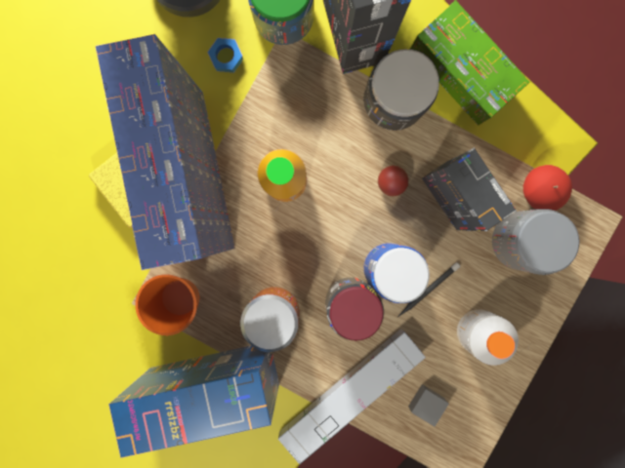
Q1. How wide is the jar at pixel (536, 241), for grasping purposes?
1. 7 centimeters
2. 14 centimeters
A1. 1.

Q2. Guess how far the jar at pixel (536, 241) is from the lens.
1. 86 centimeters
2. 35 centimeters
3. 55 centimeters
A2. 1.

